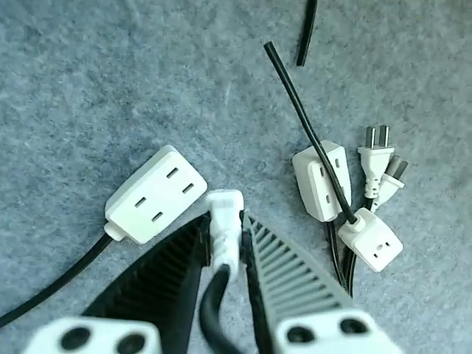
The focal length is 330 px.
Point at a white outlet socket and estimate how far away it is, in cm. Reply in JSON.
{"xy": [155, 194], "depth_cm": 17.9}
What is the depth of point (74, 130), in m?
0.165
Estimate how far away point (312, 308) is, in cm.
8.3
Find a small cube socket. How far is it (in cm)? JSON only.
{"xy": [373, 243], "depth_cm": 24.2}
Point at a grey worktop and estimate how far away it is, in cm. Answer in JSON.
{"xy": [88, 74], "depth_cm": 16.0}
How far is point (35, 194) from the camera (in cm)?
16.6
